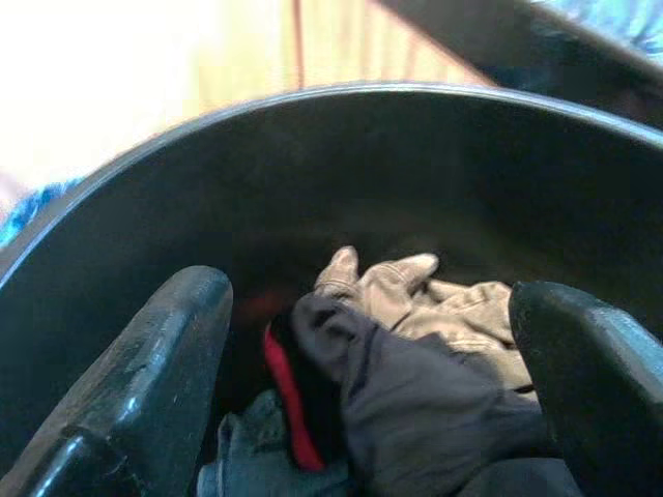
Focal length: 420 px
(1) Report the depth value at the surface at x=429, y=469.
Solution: Roughly 202 mm from the viewpoint.
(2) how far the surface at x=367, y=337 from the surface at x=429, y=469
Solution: About 82 mm apart.
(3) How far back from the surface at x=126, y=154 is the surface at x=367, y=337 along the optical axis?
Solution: The gap is 74 mm.
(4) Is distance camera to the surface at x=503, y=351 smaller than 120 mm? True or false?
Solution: False
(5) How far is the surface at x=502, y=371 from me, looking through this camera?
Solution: The camera is 247 mm from the surface at x=502, y=371.
